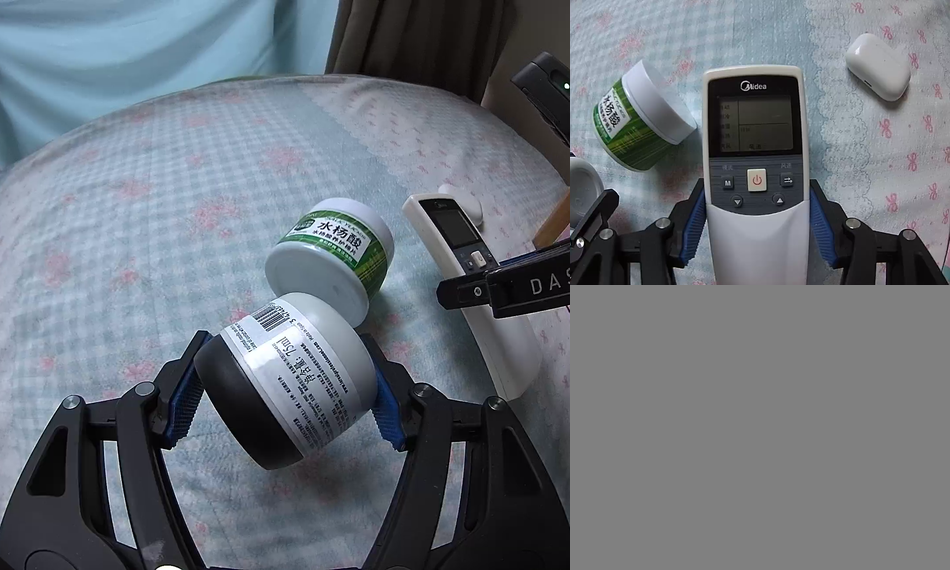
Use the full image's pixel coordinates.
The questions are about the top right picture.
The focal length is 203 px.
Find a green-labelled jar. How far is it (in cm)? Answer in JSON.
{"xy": [637, 122], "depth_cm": 10.7}
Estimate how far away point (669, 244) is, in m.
0.067
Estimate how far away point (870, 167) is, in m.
0.134
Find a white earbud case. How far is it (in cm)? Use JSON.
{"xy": [877, 66], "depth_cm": 13.0}
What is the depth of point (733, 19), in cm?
16.7
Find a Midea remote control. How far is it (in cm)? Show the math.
Location: (756, 188)
Endpoints: (704, 190), (808, 186)
Apparent span = sqrt((808 - 704)^2 + (190 - 186)^2) = 104 px
True span: about 5.5 cm
Distance from the camera = focal length * true span / apparent span = 203 * 5.5 / 104 = 10.7 cm
